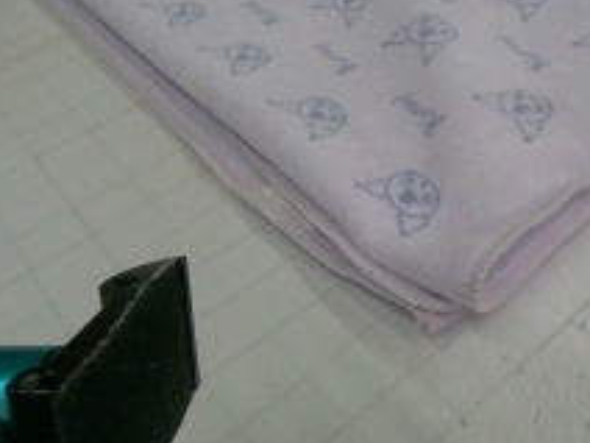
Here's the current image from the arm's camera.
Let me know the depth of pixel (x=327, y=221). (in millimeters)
approx. 205 mm
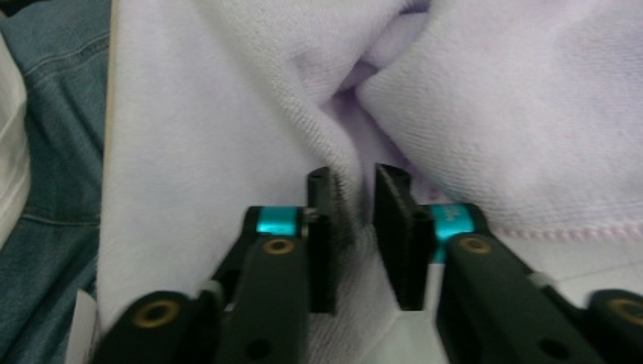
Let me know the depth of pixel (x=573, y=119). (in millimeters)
approx. 108 mm
